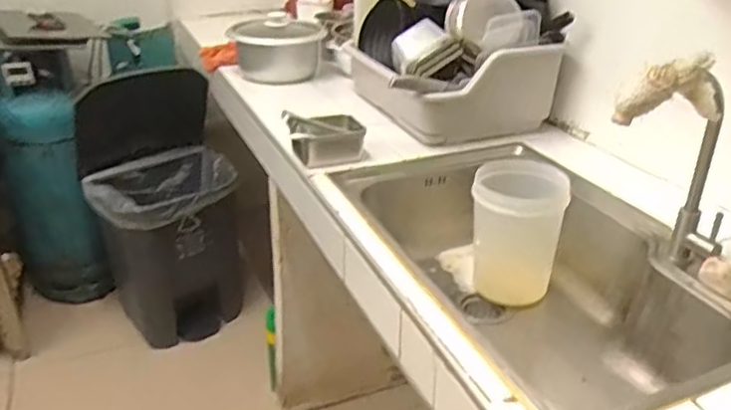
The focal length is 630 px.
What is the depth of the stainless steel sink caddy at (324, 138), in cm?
116.1
